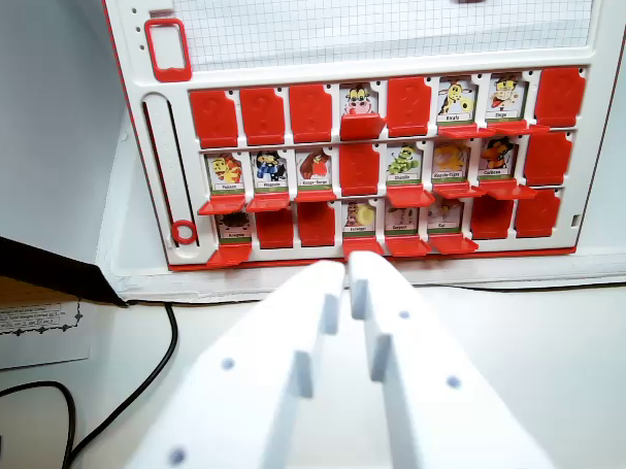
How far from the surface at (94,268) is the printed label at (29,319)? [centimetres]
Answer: 9.0 centimetres.
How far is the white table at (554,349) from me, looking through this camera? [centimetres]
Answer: 26.5 centimetres.
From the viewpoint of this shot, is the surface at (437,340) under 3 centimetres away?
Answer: Nope.
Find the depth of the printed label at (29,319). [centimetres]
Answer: 29.1 centimetres.
